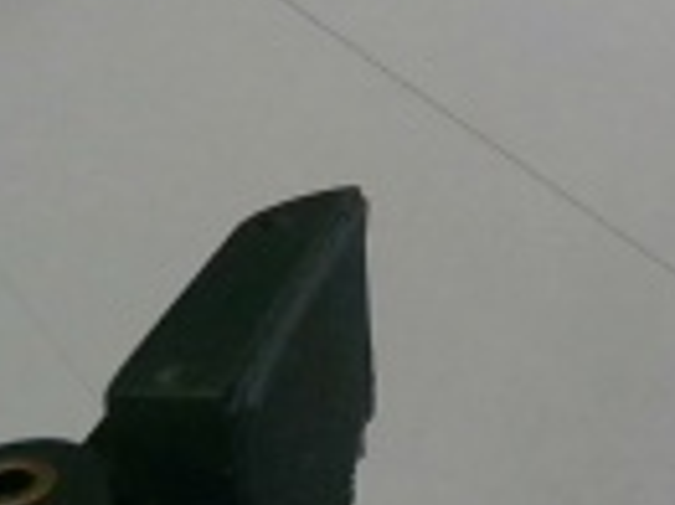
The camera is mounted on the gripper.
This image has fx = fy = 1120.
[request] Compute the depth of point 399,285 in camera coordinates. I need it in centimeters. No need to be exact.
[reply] 22 centimeters
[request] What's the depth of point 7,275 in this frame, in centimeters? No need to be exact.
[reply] 26 centimeters
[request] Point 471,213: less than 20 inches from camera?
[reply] Yes
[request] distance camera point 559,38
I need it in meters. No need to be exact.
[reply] 0.25 meters
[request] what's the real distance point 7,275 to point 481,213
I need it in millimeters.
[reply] 102 millimeters
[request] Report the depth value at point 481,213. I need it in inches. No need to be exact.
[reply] 9 inches
